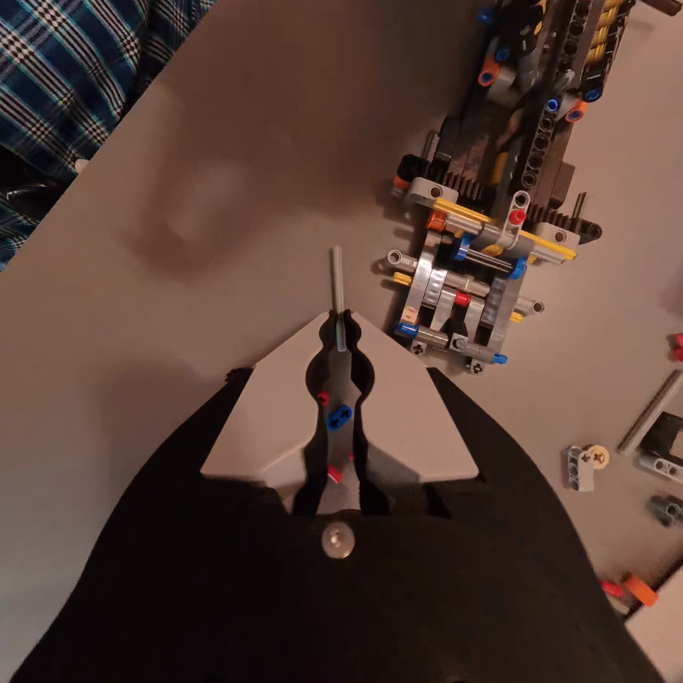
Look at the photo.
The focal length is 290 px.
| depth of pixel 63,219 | 0.152 metres. |
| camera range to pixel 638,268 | 0.157 metres. |
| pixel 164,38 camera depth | 0.157 metres. |
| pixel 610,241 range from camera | 0.157 metres. |
